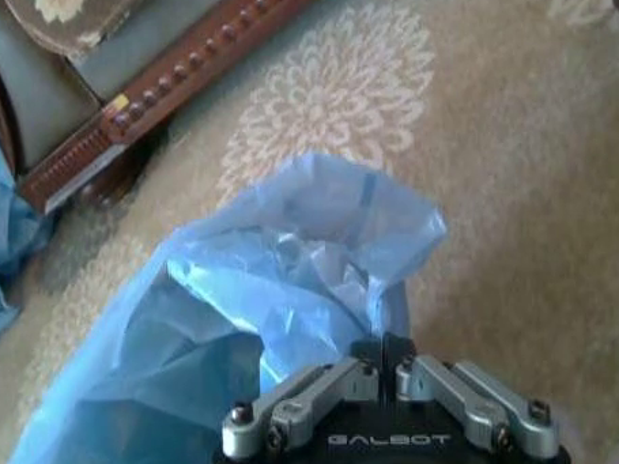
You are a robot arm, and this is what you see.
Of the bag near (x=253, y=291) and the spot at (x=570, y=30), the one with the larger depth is the spot at (x=570, y=30).
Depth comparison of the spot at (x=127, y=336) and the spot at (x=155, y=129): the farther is the spot at (x=155, y=129).
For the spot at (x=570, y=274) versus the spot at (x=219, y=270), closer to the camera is the spot at (x=219, y=270).
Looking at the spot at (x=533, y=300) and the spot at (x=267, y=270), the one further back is the spot at (x=533, y=300).
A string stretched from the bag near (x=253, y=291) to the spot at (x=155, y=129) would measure 100.0 cm.
